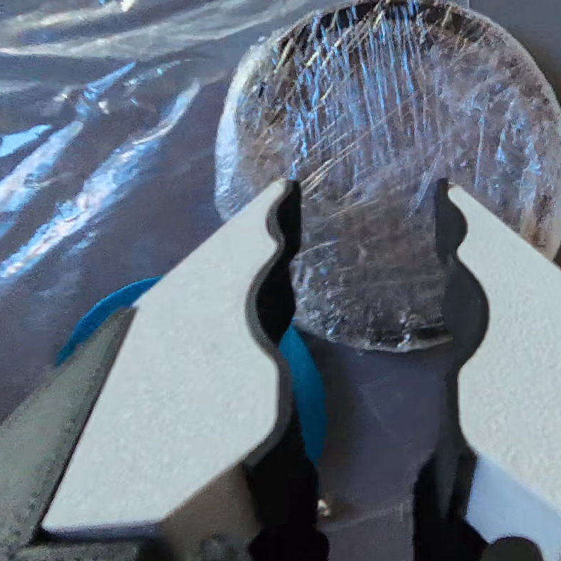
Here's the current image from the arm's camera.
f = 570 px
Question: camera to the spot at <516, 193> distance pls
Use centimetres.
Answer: It's roughly 14.2cm from the lens.

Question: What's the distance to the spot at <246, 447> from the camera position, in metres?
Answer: Somewhere near 0.074m.

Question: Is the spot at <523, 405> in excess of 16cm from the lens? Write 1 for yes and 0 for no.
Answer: 0

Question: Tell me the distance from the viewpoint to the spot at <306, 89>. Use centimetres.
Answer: It's roughly 15.0cm from the lens.

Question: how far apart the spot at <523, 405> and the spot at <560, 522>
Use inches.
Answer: ~0.6in

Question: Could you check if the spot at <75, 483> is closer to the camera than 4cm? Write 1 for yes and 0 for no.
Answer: 0

